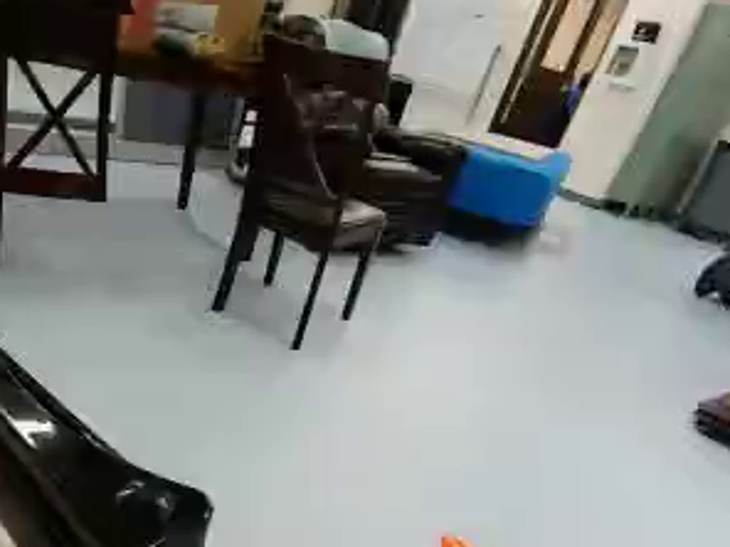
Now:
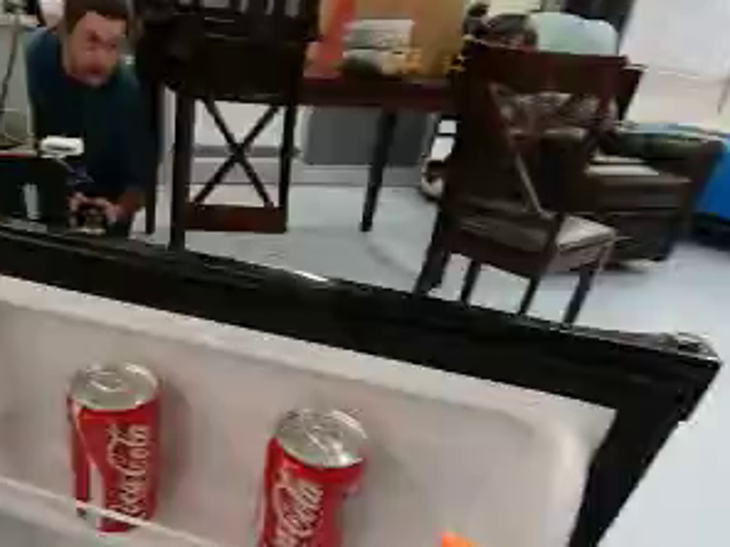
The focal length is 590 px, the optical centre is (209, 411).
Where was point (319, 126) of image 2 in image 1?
[136, 102]
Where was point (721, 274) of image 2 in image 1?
[467, 258]
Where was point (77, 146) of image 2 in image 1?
out of view
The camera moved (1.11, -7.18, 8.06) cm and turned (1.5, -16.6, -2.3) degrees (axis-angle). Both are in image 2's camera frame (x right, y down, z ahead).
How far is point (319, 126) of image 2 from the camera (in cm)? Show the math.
In image 1: (136, 102)
Lens distortion: small
Corrected for the turn = (136, 102) rotated by (-1.5, 16.6, 2.3) degrees = (320, 120)
Shift in y = 120 - 126 = -6 px, too small to triangulate
Depth by eye ≈ 368.2 cm
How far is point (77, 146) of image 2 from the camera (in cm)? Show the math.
In image 1: out of view, so can't triangulate
Depth by eye ≈ 145.6 cm
